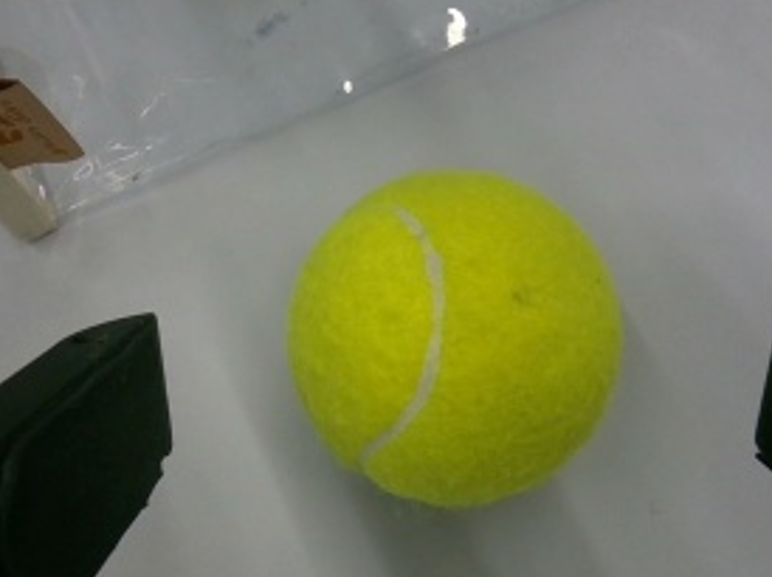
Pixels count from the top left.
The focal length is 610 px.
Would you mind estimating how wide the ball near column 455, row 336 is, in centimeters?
5.8

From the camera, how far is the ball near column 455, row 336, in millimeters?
93

